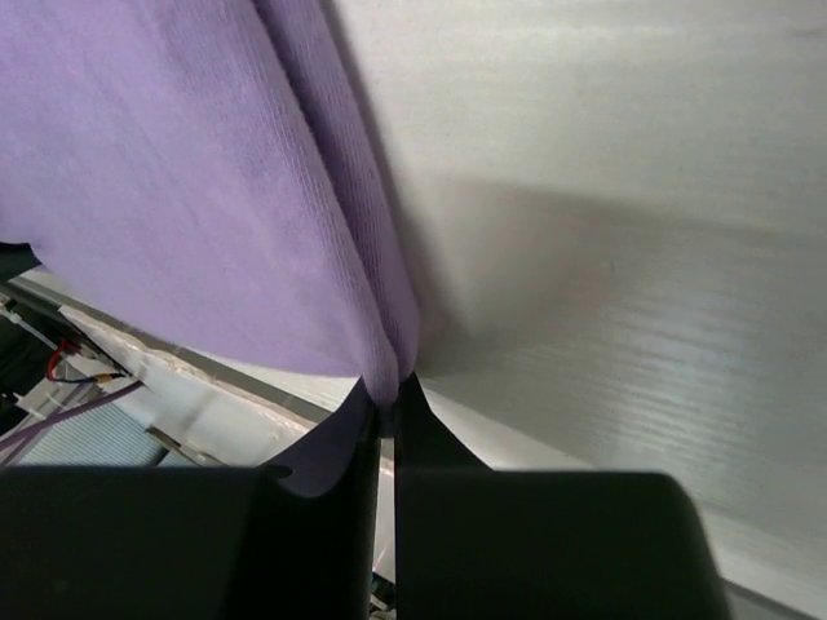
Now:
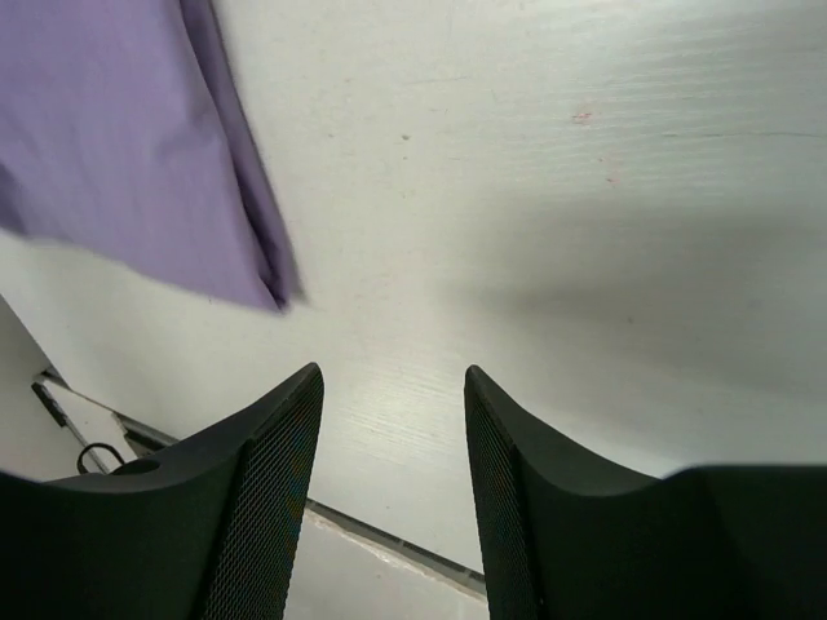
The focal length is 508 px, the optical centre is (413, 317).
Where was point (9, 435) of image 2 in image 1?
out of view
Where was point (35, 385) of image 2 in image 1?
out of view
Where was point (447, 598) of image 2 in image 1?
hidden
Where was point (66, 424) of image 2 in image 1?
out of view
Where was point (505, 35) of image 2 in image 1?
out of view
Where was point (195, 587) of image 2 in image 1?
on the gripper
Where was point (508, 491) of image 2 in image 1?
on the gripper
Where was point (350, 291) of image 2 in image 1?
out of view
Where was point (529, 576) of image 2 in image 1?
on the gripper
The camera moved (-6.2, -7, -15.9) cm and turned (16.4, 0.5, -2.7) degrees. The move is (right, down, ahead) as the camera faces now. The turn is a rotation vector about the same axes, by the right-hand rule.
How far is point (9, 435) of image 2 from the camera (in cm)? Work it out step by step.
Same point in image 1: out of view, so can't triangulate
Depth by eye ≈ 74.5 cm
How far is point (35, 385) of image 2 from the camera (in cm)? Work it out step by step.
Same point in image 1: out of view, so can't triangulate
Depth by eye ≈ 76.1 cm
